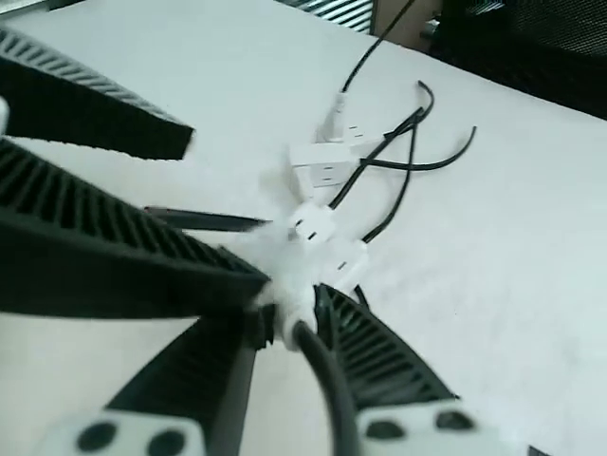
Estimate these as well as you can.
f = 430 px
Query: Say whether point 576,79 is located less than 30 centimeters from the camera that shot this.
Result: No
